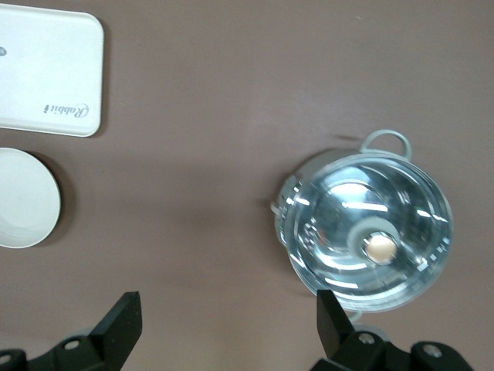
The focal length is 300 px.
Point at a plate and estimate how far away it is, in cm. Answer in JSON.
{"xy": [29, 193], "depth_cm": 58.9}
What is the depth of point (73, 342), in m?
0.105
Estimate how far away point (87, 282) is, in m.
0.616
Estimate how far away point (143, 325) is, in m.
0.624
